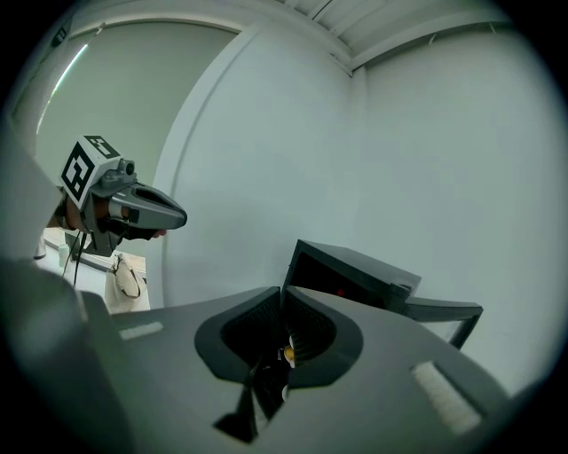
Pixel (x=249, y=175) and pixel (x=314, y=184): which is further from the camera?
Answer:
Pixel (x=314, y=184)
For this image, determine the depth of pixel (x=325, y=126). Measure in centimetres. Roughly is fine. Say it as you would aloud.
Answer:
Seventy-seven centimetres
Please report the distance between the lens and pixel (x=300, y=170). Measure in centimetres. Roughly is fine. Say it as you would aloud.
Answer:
Seventy-five centimetres
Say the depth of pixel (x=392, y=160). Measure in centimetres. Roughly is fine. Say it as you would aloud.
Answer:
Fifty-nine centimetres
